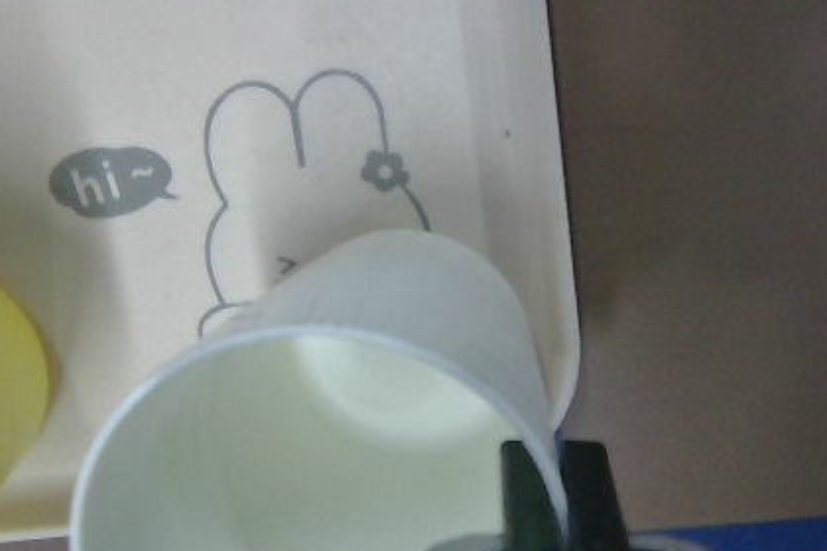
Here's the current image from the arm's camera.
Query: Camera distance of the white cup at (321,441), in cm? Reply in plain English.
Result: The white cup at (321,441) is at a depth of 20.5 cm.
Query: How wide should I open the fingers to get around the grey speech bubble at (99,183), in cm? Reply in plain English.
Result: In reality, the grey speech bubble at (99,183) is 1.6 cm wide.
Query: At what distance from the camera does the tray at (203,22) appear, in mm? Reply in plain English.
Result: From where the picture was taken, the tray at (203,22) is about 205 mm away.
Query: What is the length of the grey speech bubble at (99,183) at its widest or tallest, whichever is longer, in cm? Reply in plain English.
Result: The length of the grey speech bubble at (99,183) is about 2.7 cm.
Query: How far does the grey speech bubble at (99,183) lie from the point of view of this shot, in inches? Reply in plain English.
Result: From the lens, the grey speech bubble at (99,183) is about 8.3 in away.
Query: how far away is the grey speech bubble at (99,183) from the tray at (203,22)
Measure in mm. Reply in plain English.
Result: The tray at (203,22) and the grey speech bubble at (99,183) are 45 mm apart.
